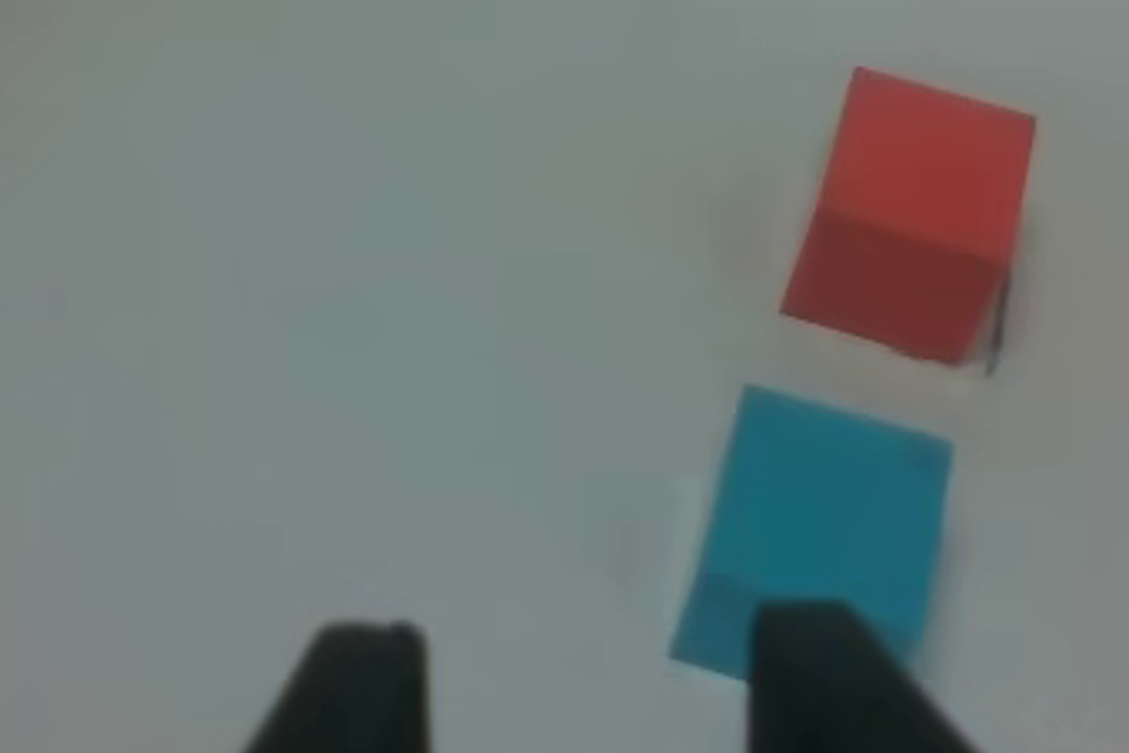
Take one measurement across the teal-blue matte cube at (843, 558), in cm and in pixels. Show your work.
Actual span ≈ 4.1 cm
Endpoints: (708, 521), (932, 583)
Apparent span = sqrt((932 - 708)^2 + (583 - 521)^2) = 232 px
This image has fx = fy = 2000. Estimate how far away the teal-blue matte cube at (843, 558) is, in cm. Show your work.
Depth = focal length * actual span / apparent span = 2000 * 4.1 / 232 = 35.3 cm
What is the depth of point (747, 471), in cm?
36.8
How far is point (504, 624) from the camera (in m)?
0.381
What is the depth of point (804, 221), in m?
0.449
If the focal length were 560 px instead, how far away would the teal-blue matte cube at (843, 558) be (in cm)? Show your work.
Depth = focal length * actual span / apparent span = 560 * 4.1 / 232 = 9.9 cm
